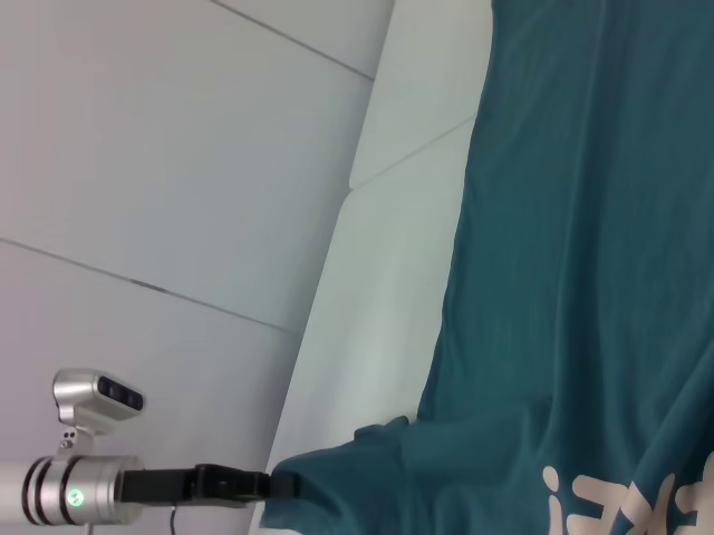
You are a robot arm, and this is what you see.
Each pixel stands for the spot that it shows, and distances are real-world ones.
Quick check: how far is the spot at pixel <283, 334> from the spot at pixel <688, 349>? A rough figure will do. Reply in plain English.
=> I'd say 698 millimeters.
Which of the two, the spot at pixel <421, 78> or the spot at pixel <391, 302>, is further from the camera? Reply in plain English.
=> The spot at pixel <421, 78> is deeper.
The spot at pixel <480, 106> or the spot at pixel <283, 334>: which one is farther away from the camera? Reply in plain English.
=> the spot at pixel <283, 334>
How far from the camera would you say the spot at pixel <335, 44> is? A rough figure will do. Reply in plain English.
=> It's 1023 millimeters away.
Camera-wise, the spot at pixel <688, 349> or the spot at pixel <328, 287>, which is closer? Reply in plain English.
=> The closer one is the spot at pixel <688, 349>.
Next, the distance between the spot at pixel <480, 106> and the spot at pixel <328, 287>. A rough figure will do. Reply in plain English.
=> roughly 356 millimeters
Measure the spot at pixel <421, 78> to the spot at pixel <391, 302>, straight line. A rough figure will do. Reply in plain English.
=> ~303 millimeters
